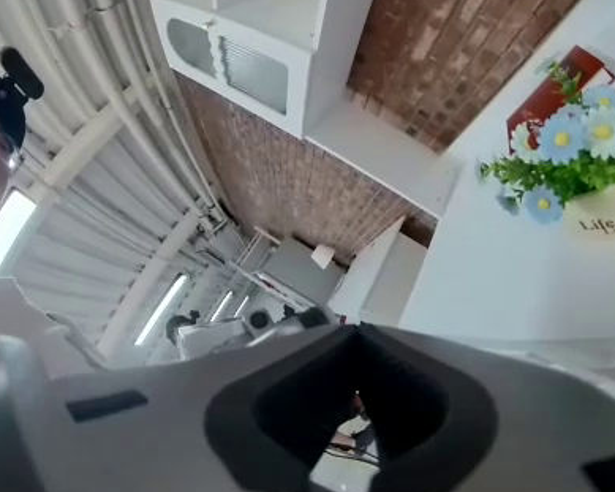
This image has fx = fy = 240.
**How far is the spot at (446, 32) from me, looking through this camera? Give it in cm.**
The spot at (446, 32) sits about 41.9 centimeters away.

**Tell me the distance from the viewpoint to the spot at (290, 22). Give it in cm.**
44.8 centimeters from the camera.

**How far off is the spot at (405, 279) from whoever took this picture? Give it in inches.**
Close to 46.5 inches.

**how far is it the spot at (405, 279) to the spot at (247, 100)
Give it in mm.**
About 1075 millimeters, straight-line.

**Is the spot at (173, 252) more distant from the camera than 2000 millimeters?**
yes

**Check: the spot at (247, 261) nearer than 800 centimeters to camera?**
yes

